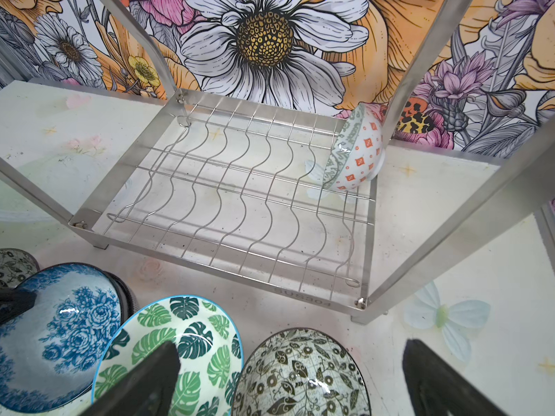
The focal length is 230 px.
- est. distance the surface at x=217, y=308 to the surface at x=553, y=168: 25 cm.
- camera-nearest of the surface at x=166, y=321 and the surface at x=82, y=25: The surface at x=166, y=321.
- farther target (the surface at x=142, y=75, the surface at x=217, y=308): The surface at x=142, y=75.
